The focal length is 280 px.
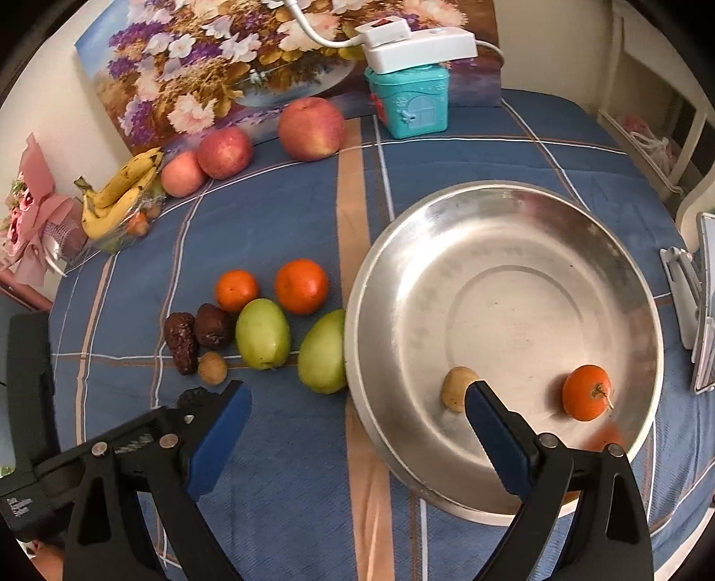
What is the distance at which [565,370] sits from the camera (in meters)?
0.144

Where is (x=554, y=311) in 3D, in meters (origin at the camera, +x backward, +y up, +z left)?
(-0.161, -0.003, -0.144)

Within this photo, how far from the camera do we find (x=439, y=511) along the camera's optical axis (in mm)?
129

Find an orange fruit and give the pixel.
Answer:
(586, 392)

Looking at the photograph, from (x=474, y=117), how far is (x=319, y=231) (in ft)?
0.844

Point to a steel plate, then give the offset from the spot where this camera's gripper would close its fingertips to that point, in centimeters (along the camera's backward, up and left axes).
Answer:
[505,277], offset (-5.0, 5.8, -10.8)

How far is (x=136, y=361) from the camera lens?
22.5cm

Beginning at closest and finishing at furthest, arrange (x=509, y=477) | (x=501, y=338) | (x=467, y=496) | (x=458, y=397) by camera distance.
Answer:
(x=509, y=477), (x=467, y=496), (x=458, y=397), (x=501, y=338)

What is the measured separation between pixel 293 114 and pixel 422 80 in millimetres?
138

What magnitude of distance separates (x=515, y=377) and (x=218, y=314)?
0.716 ft

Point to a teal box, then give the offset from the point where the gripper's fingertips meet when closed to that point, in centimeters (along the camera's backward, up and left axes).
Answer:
(409, 101), offset (-9.1, 24.8, -5.3)

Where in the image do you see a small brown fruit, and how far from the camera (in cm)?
[456, 388], 14.4 cm

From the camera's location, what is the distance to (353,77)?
257 millimetres

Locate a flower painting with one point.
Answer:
(233, 58)

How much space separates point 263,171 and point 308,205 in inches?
4.33

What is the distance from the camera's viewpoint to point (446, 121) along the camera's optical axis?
25.1cm

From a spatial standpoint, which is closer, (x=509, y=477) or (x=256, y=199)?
(x=509, y=477)

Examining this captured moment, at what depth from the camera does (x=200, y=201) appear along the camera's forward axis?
0.980ft

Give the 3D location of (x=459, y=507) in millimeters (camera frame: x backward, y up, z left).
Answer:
(-103, -101, -52)

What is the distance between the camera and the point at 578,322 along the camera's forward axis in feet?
0.501

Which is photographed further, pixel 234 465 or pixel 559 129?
pixel 559 129

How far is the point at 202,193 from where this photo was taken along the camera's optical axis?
308 millimetres
